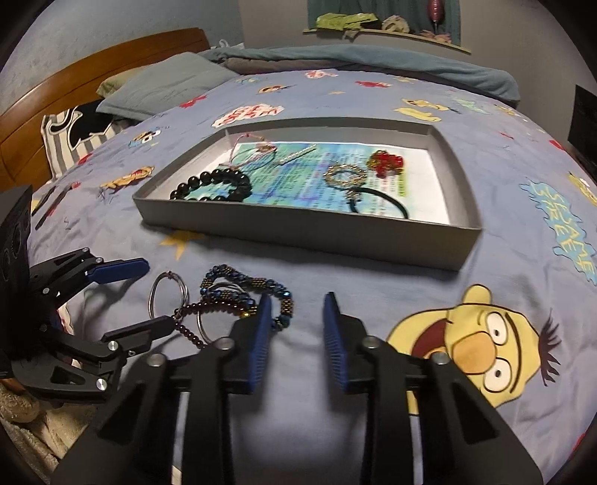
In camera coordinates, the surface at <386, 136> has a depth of 24.1 centimetres.
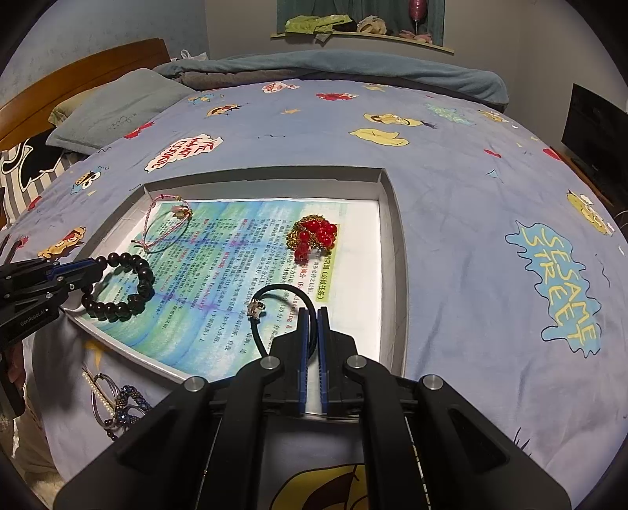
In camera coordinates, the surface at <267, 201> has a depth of 23.3 centimetres.
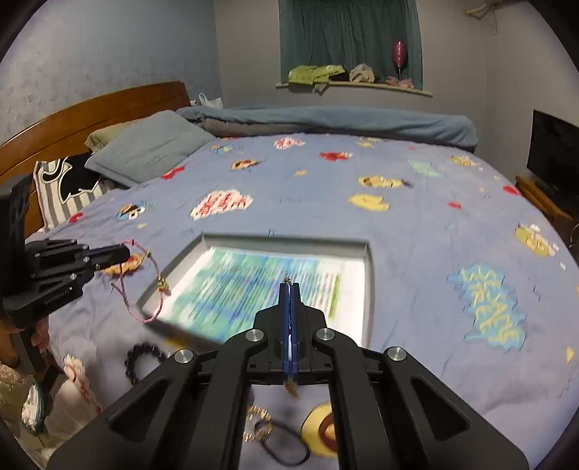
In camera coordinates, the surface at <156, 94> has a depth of 122.9 centimetres.
